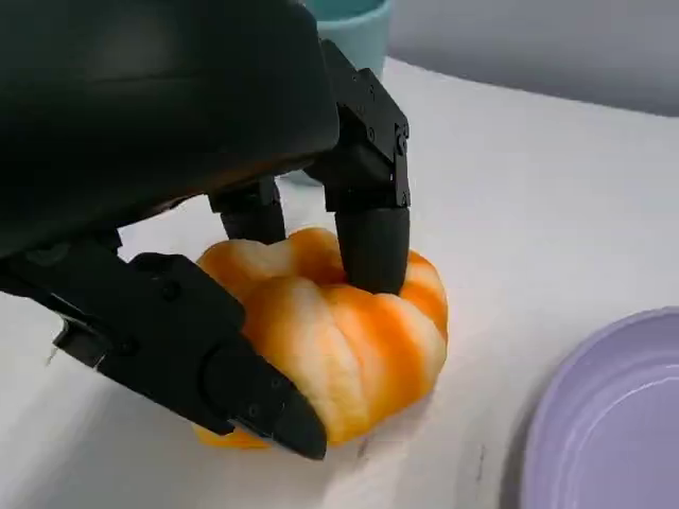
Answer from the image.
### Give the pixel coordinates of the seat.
Seat not visible.

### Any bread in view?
Yep.

